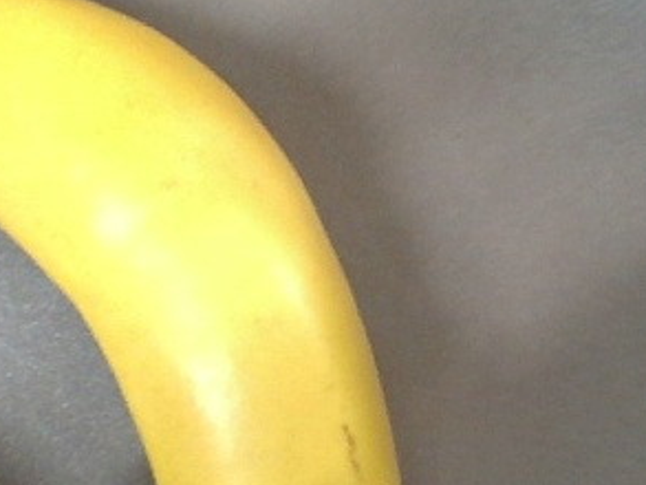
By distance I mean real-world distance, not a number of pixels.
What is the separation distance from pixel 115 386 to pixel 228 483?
48 millimetres

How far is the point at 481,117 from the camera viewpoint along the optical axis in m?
0.150

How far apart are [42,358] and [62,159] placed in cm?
5.4

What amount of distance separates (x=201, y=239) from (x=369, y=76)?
0.160 ft

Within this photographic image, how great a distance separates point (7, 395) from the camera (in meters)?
0.164

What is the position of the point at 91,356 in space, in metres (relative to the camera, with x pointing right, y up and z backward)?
(-0.043, -0.021, -0.161)

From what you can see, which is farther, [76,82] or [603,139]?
[603,139]

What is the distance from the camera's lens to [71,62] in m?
0.125

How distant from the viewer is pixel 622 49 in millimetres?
146

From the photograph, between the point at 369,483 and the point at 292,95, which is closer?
the point at 369,483

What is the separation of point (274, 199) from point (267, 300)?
0.015 meters

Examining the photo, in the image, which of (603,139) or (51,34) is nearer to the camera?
(51,34)

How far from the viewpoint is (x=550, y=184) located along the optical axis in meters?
0.150

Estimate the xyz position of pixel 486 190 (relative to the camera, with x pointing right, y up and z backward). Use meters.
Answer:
(0.029, 0.009, -0.151)

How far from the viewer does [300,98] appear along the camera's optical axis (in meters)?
0.152

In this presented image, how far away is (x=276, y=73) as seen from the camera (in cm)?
15.2

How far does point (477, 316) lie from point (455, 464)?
0.028m

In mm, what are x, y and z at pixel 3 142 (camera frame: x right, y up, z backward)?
(-46, 14, -125)

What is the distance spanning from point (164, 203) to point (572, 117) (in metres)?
0.073

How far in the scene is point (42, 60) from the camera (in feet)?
0.412

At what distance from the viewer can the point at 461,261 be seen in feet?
0.500
